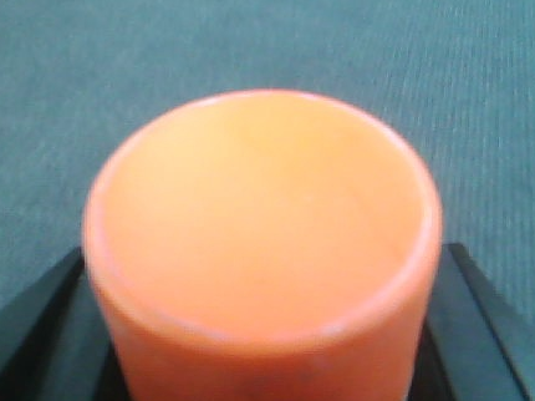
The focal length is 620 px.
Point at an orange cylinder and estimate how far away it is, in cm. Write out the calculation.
Location: (261, 227)
Edge pixels: (86, 262), (437, 262)
Size in pixels = 437 - 86 = 351 px
True size ≈ 4.1 cm
Depth = focal length * true size / size in pixels = 620 * 4.1 / 351 = 7.2 cm
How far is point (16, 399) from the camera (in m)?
0.073
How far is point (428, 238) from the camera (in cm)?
7.3
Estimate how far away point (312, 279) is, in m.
0.070
